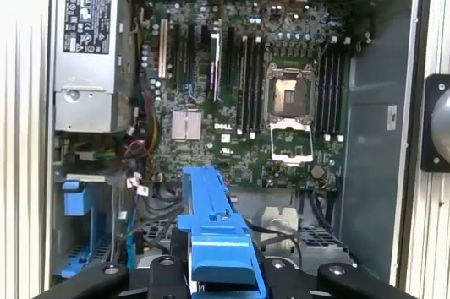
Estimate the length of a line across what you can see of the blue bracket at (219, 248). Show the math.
Physical span ≈ 2.2 cm
Endpoints: (191, 254), (252, 242)
Span in the image = √((252 - 191)² + (254 - 242)²) = 62 px
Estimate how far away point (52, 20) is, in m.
0.366
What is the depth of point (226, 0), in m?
0.510
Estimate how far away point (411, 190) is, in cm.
37.4
